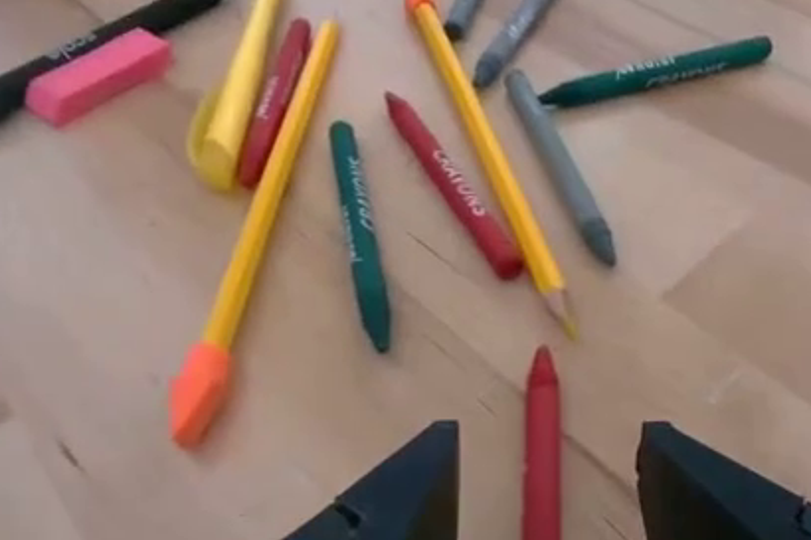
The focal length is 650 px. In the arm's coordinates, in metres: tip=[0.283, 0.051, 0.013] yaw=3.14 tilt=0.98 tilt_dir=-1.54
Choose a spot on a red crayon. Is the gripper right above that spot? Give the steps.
Red crayon: at (540, 501)
Where the gripper would land: (555, 512)
Error right in the picture ≈ -0.003 m
Error up in the picture ≈ 0.002 m
Picture right, in the arm's axes = (cos(yaw), sin(yaw)) = (cos(3.14), sin(3.14)) = (-1.000, 0.002)
Picture up, in the arm's axes = (-sin(yaw), cos(yaw)) = (-0.002, -1.000)
Move = error right × picture right + error up × picture up = -0.003 × (-1.000, 0.002) + 0.002 × (-0.002, -1.000) = (0.003, -0.002) m
New position = tip + move = (0.283, 0.051) + (0.003, -0.002) = (0.286, 0.049) m
Distance to move = √(0.003² + (-0.002)²) = 0.004 m
Lined up (within 0.02 m)? 0.004 < 0.02, so yes
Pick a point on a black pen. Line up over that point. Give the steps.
Black pen: at (46, 66)
Where the gripper would land: (555, 512)
Error right in the picture ≈ -0.171 m
Error up in the picture ≈ 0.160 m
Picture right, in the arm's axes = (cos(yaw), sin(yaw)) = (cos(3.14), sin(3.14)) = (-1.000, 0.002)
Picture up, in the arm's axes = (-sin(yaw), cos(yaw)) = (-0.002, -1.000)
Move = error right × picture right + error up × picture up = -0.171 × (-1.000, 0.002) + 0.160 × (-0.002, -1.000) = (0.171, -0.160) m
New position = tip + move = (0.283, 0.051) + (0.171, -0.160) = (0.454, -0.109) m
Distance to move = √(0.171² + (-0.160)²) = 0.234 m
Already lined up (within 0.02 m)? 0.234 ≥ 0.02, so no
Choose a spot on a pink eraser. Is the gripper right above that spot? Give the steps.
Pink eraser: at (99, 76)
Where the gripper would land: (555, 512)
Error right in the picture ≈ -0.151 m
Error up in the picture ≈ 0.155 m
Picture right, in the arm's axes = (cos(yaw), sin(yaw)) = (cos(3.14), sin(3.14)) = (-1.000, 0.002)
Picture up, in the arm's axes = (-sin(yaw), cos(yaw)) = (-0.002, -1.000)
Move = error right × picture right + error up × picture up = -0.151 × (-1.000, 0.002) + 0.155 × (-0.002, -1.000) = (0.151, -0.155) m
New position = tip + move = (0.283, 0.051) + (0.151, -0.155) = (0.434, -0.104) m
Distance to move = √(0.151² + (-0.155)²) = 0.216 m
Lined up (within 0.02 m)? 0.216 ≥ 0.02, so no
